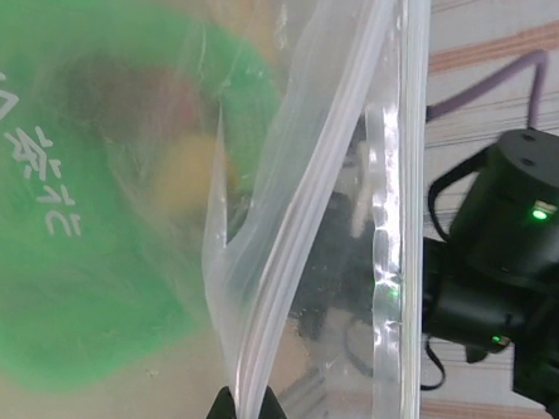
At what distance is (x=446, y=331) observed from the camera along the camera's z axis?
0.929ft

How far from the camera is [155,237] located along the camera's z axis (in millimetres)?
299

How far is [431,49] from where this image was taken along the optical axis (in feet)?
2.470

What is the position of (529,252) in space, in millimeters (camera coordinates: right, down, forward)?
(122, 21, 250)

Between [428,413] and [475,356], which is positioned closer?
[475,356]

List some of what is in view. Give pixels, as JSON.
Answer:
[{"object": "bag", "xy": [254, 256]}]

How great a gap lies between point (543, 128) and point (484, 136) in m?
0.072

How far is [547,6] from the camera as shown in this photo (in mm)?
687

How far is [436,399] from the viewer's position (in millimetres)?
769

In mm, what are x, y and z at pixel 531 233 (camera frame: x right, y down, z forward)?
(120, 12, 243)

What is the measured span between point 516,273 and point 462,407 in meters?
0.583

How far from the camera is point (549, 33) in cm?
68.7

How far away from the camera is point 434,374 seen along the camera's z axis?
767 millimetres

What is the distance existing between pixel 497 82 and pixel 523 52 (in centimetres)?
4.7

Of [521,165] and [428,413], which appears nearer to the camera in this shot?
[521,165]

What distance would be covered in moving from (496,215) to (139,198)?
19.9cm

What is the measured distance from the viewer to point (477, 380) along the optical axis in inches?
29.16

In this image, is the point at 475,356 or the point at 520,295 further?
the point at 475,356
